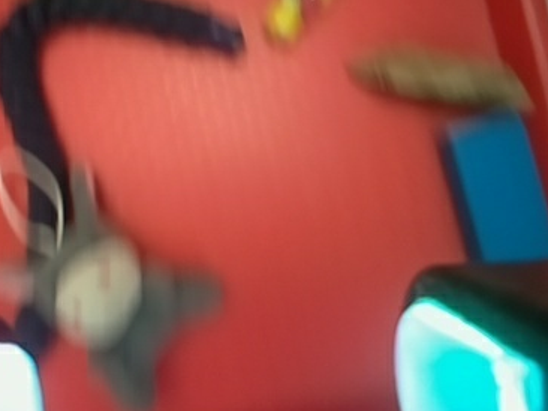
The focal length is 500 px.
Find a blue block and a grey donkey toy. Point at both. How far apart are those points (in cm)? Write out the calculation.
Blue block: at (490, 162), depth: about 19.0 cm
Grey donkey toy: at (120, 305), depth: about 18.4 cm
Offset in the image plane: about 15.3 cm
Depth offset = 19.0 - 18.4 = 0.6 cm
Total distance = sqrt(offset in the image plane^2 + depth offset^2) = sqrt(15.3^2 + 0.6^2) = 15.3 cm
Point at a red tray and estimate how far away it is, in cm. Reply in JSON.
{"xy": [258, 170], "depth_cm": 20.5}
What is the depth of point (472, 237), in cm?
19.3
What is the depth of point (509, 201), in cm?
19.0
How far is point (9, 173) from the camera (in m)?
0.209
